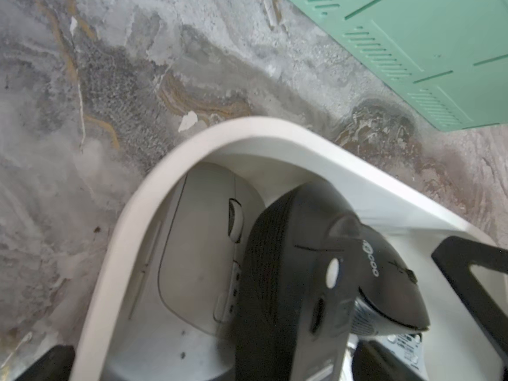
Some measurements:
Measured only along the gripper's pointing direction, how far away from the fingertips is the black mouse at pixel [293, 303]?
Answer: Approximately 5 mm.
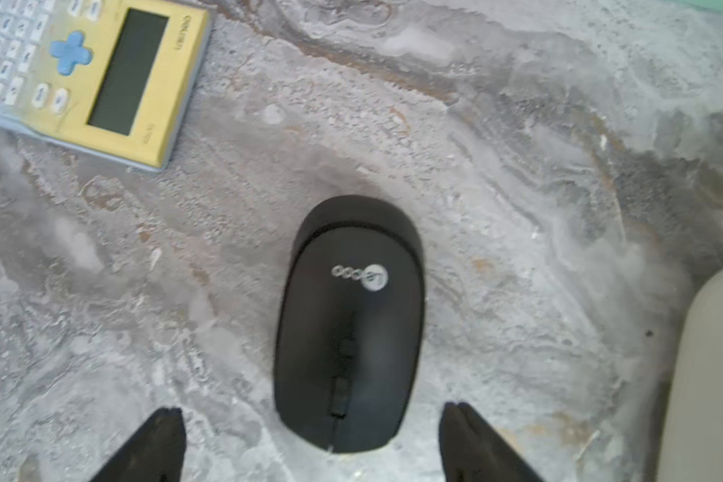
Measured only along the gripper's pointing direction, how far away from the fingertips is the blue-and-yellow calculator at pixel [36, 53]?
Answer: Approximately 132 mm.
